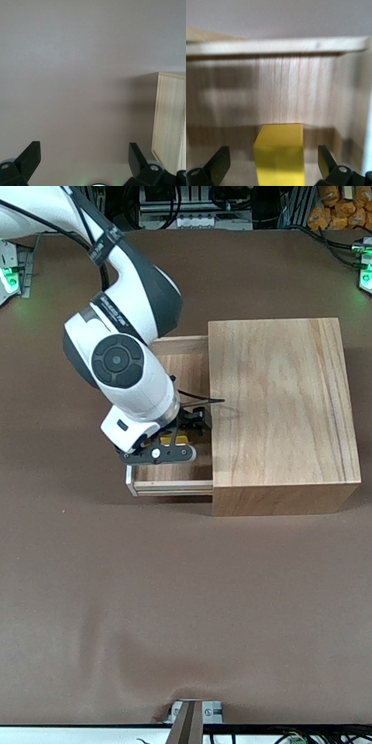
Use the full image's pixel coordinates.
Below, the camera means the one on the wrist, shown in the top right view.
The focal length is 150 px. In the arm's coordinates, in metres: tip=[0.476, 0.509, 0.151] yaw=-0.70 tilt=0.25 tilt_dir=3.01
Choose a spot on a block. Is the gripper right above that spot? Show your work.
Block: pixel (280, 155)
Where the gripper would land: (273, 148)
Gap right in the image ≈ 0.010 m
Gap up in the image ≈ -0.001 m
Image right, in the arm's axes = (cos(yaw), sin(yaw)) = (cos(-0.70), sin(-0.70)) = (0.765, -0.644)
Image up, in the arm's axes = (-sin(yaw), cos(yaw)) = (0.644, 0.765)
Move = gap right × image right + gap up × image up = 0.010 × (0.765, -0.644) + (-0.001) × (0.644, 0.765) = (0.007, -0.007) m
Goal = tip + move = (0.476, 0.509) + (0.007, -0.007) = (0.483, 0.502) m
Length of the move = √(0.007² + (-0.007)²) = 0.010 m
Lined up (within 0.02 m)? 0.010 < 0.02, so yes
